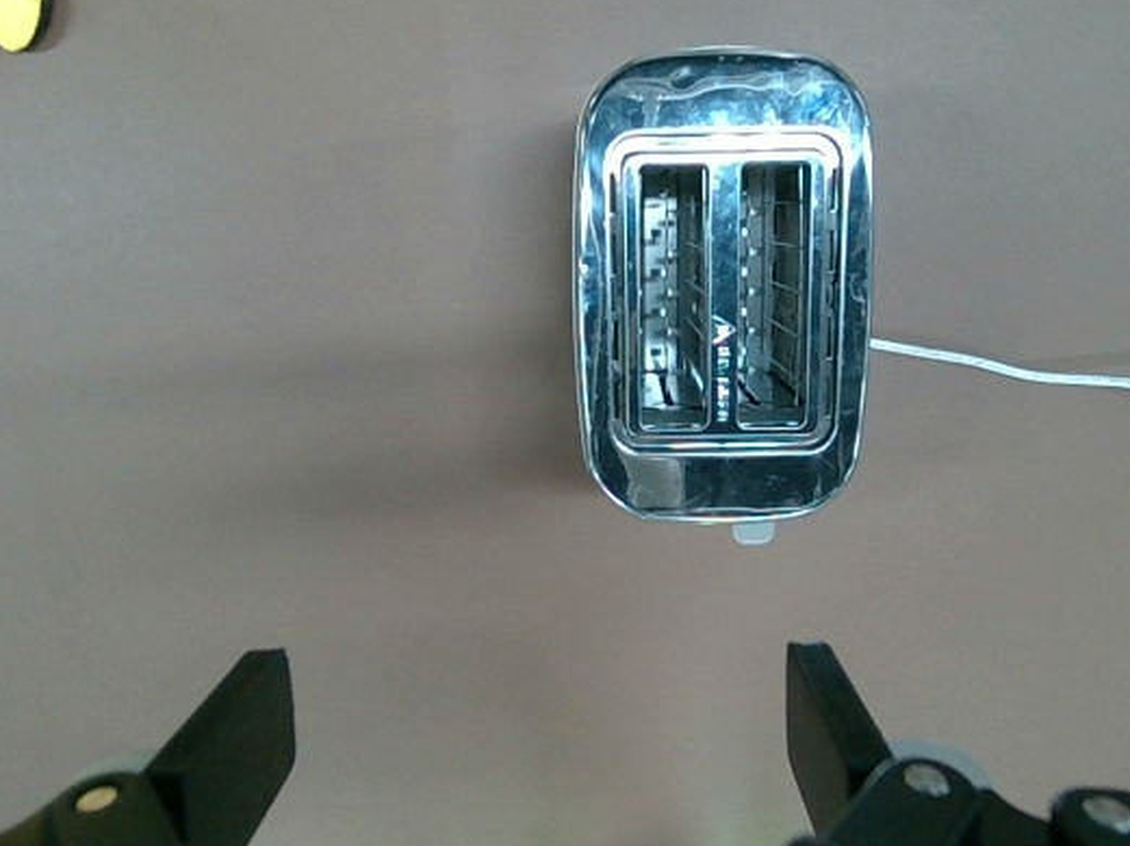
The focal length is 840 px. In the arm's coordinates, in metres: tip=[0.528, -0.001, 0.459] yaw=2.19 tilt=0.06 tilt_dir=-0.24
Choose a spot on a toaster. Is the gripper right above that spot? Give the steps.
Toaster: at (725, 285)
Going straight down, the gripper lands at: (593, 383)
Error right in the image ≈ 0.069 m
Error up in the image ≈ 0.052 m
Image right, in the arm's axes = (cos(yaw), sin(yaw)) = (cos(2.19), sin(2.19)) = (-0.580, 0.814)
Image up, in the arm's axes = (-sin(yaw), cos(yaw)) = (-0.814, -0.580)
Move = error right * image right + error up * image up = 0.069 * (-0.580, 0.814) + 0.052 * (-0.814, -0.580) = (-0.082, 0.026) m
Target = tip + move = (0.528, -0.001) + (-0.082, 0.026) = (0.446, 0.025) m
Length of the move = sqrt((-0.082)^2 + 0.026^2) = 0.086 m
Lined up (within 0.02 m)? 0.086 >= 0.02, so no
